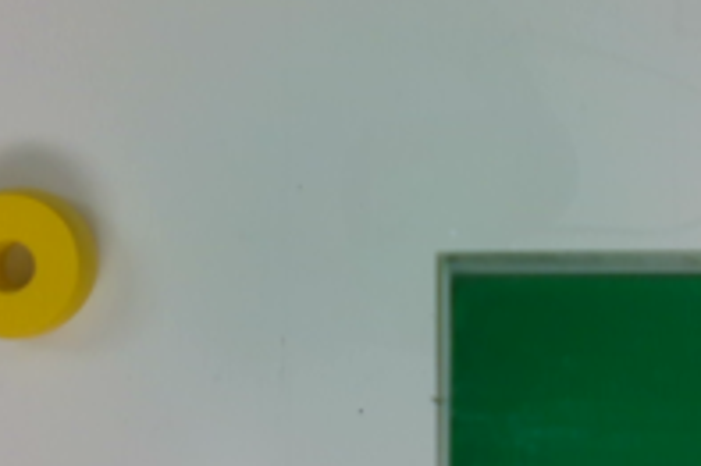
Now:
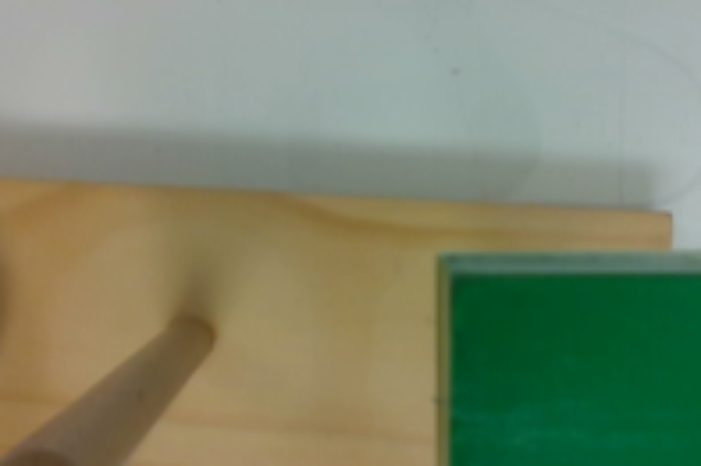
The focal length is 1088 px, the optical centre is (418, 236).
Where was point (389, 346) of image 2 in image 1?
out of view
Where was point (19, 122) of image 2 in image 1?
out of view
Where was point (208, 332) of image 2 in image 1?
out of view
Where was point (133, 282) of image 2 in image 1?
out of view
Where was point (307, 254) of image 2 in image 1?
out of view
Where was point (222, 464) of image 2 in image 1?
out of view
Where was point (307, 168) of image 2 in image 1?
out of view
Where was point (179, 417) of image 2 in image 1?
out of view
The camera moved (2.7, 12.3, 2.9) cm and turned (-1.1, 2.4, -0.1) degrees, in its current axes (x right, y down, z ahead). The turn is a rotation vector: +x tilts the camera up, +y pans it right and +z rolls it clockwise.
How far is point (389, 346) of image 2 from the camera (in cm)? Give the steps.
Same point in image 1: out of view, so can't triangulate
Estimated depth ≈ 31.6 cm
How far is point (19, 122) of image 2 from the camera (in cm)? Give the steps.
Same point in image 1: out of view, so can't triangulate
Estimated depth ≈ 32.7 cm
